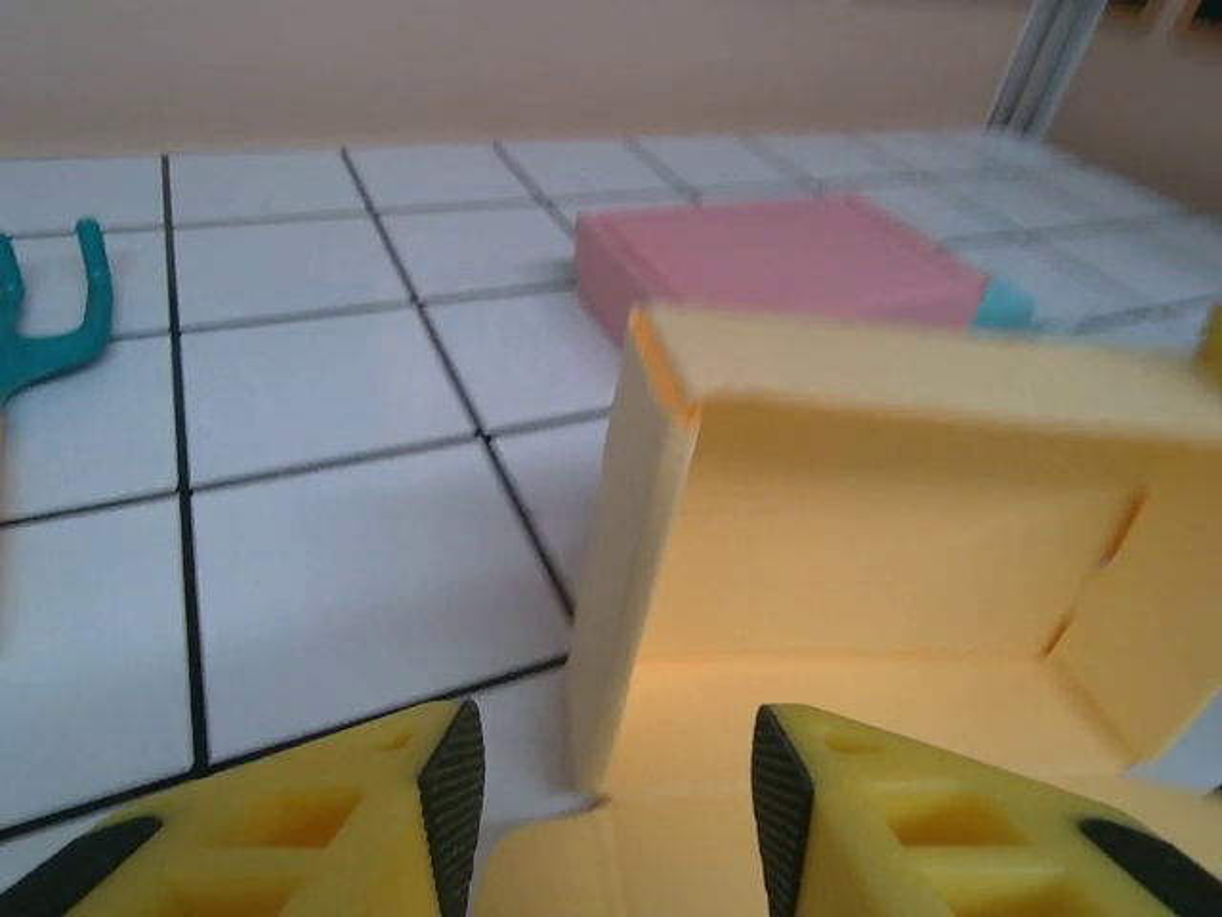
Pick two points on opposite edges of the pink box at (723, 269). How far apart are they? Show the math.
Physical span ~ 17.4 cm
Endpoints: (577, 276), (957, 259)
Span in pixels = sqrt((957 - 577)**2 + (276 - 259)**2) = 380 px
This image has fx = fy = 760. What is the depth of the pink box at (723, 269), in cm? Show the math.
Depth = focal length * physical span / span in pixels = 760 * 17.4 / 380 = 34.8 cm
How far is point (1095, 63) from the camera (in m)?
0.674
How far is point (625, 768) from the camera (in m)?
0.186
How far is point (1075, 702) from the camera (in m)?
0.214
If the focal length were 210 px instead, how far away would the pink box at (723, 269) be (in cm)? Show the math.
Depth = focal length * physical span / span in pixels = 210 * 17.4 / 380 = 9.6 cm
